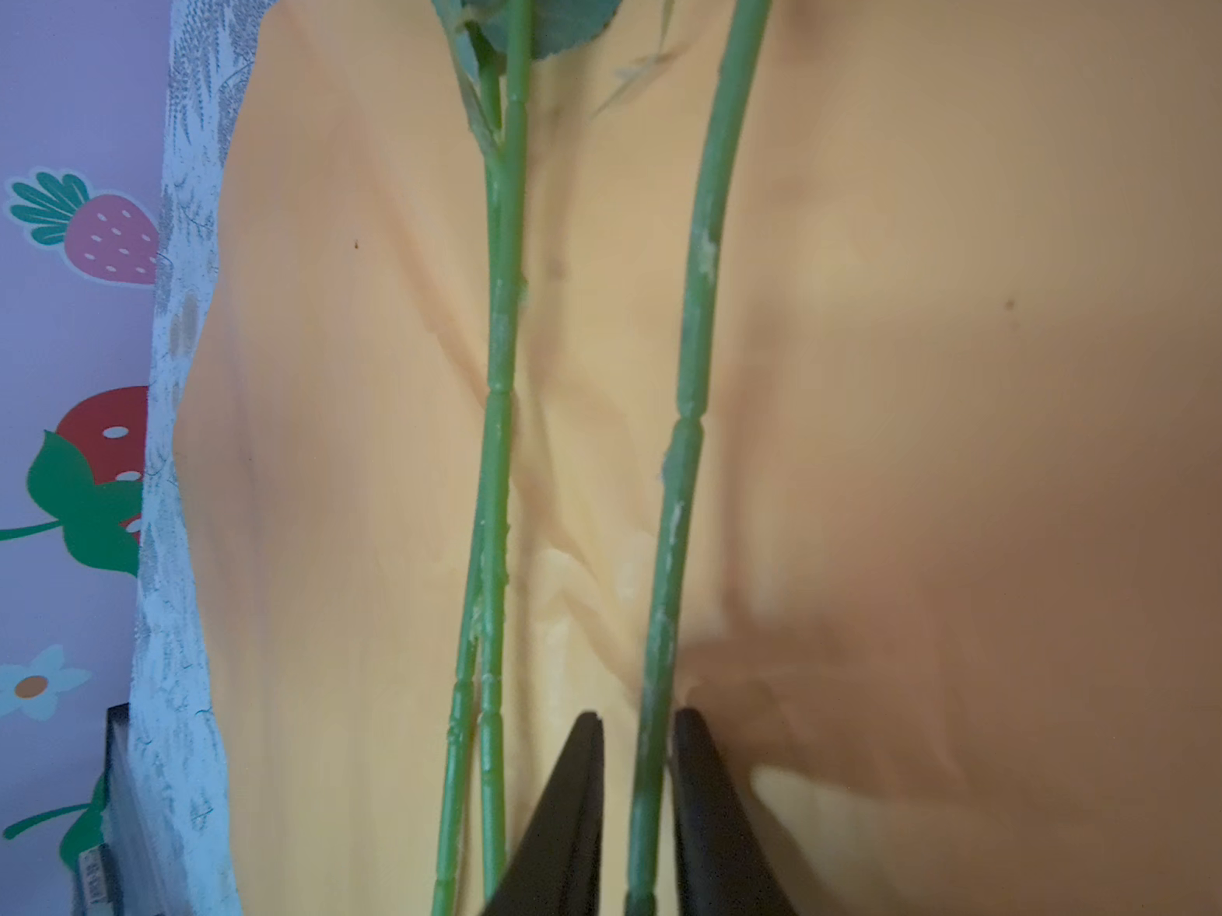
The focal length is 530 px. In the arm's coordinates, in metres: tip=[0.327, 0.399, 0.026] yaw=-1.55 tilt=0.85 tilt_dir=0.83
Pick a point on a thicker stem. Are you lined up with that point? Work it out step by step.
Thicker stem: pixel (665, 637)
Spot straight below the gripper: (641, 740)
Error right in the image: about 0.005 m
Error up in the image: about 0.018 m
Image right, in the arm's axes = (cos(yaw), sin(yaw)) = (cos(-1.55), sin(-1.55)) = (0.021, -1.000)
Image up, in the arm's axes = (-sin(yaw), cos(yaw)) = (1.000, 0.021)
Move = error right * image right + error up * image up = 0.005 * (0.021, -1.000) + 0.018 * (1.000, 0.021) = (0.018, -0.005) m
Goal = tip + move = (0.327, 0.399) + (0.018, -0.005) = (0.345, 0.394) m
Distance to move = sqrt(0.018^2 + (-0.005)^2) = 0.019 m
Lined up (within 0.02 m)? 0.019 < 0.02, so yes
